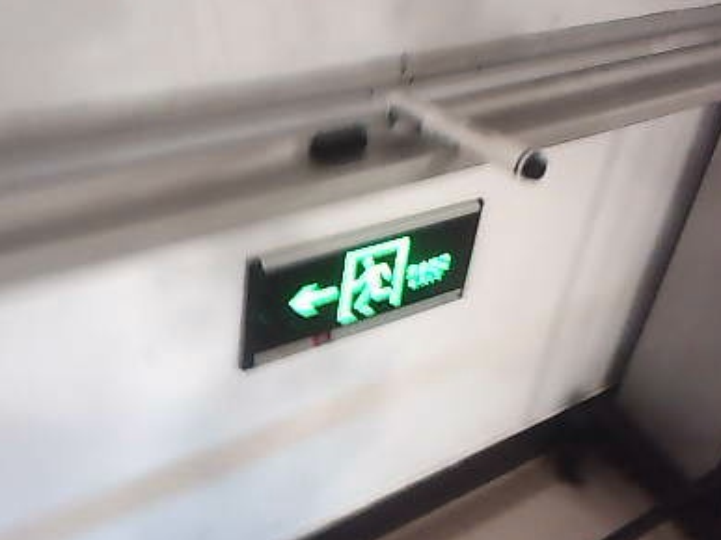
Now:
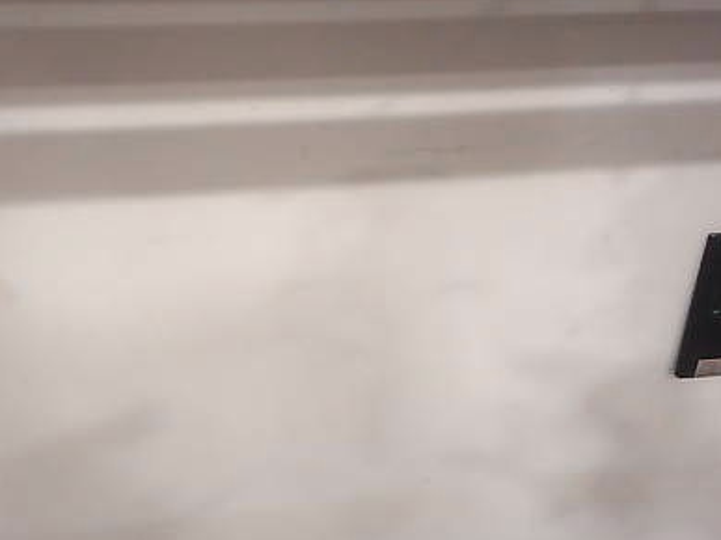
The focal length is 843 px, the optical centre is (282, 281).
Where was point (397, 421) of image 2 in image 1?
[1, 470]
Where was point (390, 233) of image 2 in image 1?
out of view
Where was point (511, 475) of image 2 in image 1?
[118, 480]
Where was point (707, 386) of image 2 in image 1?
[266, 371]
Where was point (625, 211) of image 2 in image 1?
[173, 258]
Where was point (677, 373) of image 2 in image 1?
[242, 367]
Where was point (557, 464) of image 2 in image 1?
[157, 460]
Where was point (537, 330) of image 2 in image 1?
[116, 365]
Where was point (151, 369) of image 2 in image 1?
out of view
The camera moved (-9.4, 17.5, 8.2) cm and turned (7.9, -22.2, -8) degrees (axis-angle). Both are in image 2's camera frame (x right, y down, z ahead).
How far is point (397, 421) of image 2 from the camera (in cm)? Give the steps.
In image 1: (1, 470)
Lens distortion: small
Corrected for the turn = (1, 470) rotated by (-7.9, 22.2, 8) degrees = (302, 565)
Disparity in y = 565 − 421 = 144 px
Pixels from centre = 565 − 281 = 284 px
Depth = (focal length × move down − pixels from centre × move ahead) / disparity = (843 × 17.5 − 284 × 8.2) / 144 = (14752.5 − 2328.8) / 144 = 12423.7 / 144 = 86.3 cm
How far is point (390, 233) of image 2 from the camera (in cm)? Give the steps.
In image 1: out of view, so can't triangulate
Depth ≈ 76.0 cm
